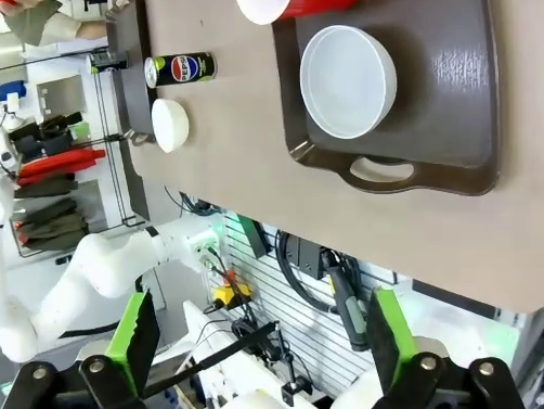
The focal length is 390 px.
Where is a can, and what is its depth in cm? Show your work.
Position in the image: (170, 69)
Edge pixels: (178, 55), (182, 82)
Apparent span = √((182 - 178)² + (82 - 55)²) = 27 px
Physical span ≈ 4.6 cm
Depth = focal length · physical span / apparent span = 390 · 4.6 / 27 = 66.4 cm
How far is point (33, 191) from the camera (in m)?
3.80
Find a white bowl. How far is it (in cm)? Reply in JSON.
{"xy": [346, 72], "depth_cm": 41.1}
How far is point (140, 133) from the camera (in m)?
1.05
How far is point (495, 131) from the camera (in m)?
0.29
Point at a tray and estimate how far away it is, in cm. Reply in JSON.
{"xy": [423, 7], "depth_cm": 32.6}
